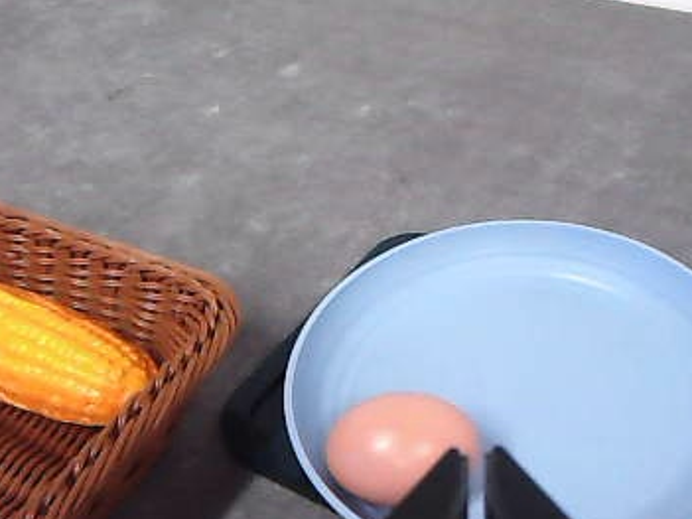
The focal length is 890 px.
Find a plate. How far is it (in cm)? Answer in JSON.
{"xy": [594, 356], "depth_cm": 41.1}
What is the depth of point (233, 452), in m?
0.385
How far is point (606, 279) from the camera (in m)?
0.439
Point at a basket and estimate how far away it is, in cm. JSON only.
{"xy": [54, 498], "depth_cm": 30.0}
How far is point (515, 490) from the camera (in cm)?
10.9
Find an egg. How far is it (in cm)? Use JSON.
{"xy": [387, 441], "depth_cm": 33.3}
